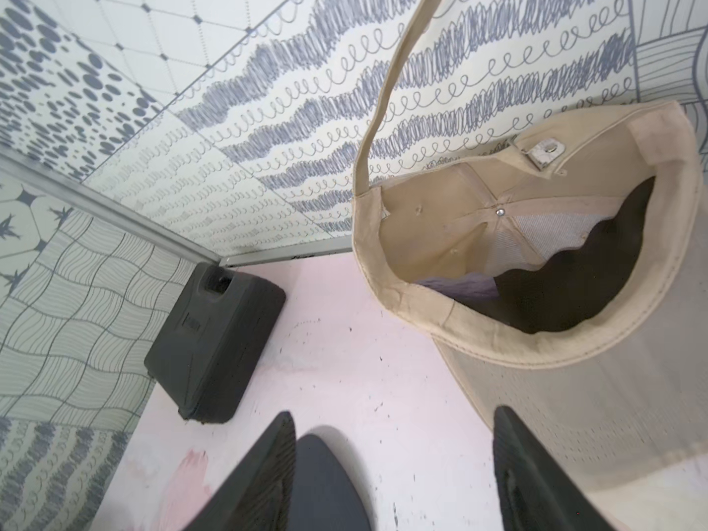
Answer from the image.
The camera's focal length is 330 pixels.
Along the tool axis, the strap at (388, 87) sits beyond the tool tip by 21.9 centimetres.
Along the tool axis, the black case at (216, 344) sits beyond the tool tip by 27.9 centimetres.
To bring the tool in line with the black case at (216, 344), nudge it left.
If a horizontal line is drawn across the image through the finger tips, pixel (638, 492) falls below it.
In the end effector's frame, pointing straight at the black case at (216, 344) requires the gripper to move down.
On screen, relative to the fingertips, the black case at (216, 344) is higher.
